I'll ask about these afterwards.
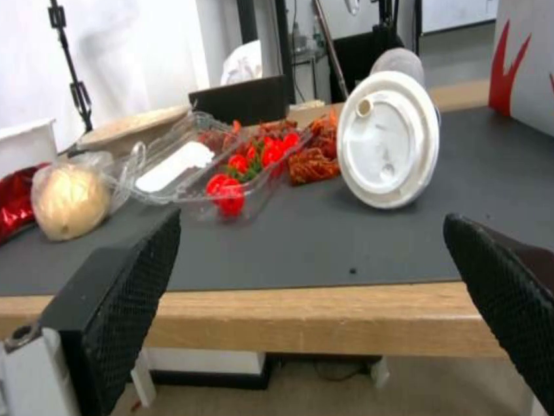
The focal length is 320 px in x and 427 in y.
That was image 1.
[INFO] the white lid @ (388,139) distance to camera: 27.1cm
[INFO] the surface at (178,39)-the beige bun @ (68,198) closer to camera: the beige bun @ (68,198)
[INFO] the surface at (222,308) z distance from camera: 22.9cm
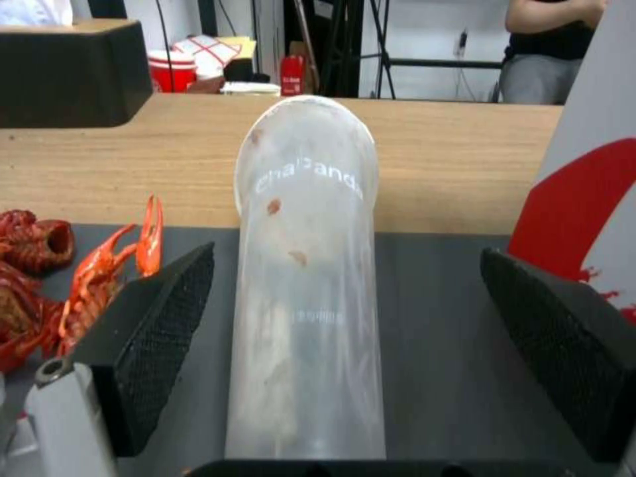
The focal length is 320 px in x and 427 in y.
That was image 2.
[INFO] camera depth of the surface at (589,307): 8.0cm
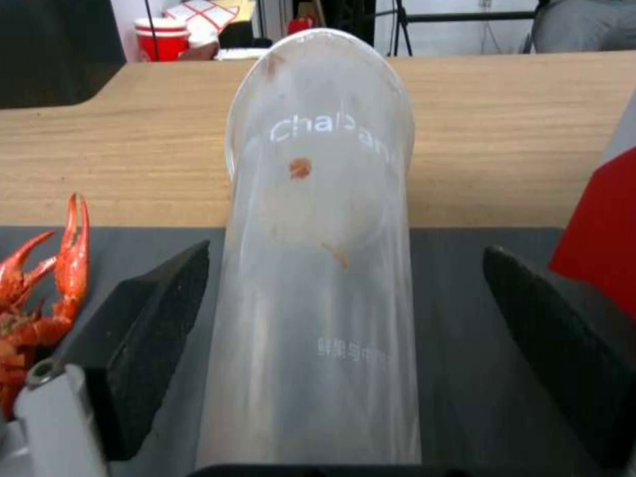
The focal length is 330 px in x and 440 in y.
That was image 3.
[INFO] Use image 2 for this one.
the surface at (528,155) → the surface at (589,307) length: 32.0cm
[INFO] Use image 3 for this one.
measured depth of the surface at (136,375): 7.5cm
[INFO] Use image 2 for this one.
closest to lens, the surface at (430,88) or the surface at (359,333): the surface at (359,333)
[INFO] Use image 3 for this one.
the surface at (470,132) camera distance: 26.6cm
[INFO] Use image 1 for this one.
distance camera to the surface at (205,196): 33.5cm
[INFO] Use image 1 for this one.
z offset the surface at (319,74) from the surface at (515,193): 186.2cm
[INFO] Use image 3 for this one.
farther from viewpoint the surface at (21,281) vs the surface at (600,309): the surface at (21,281)
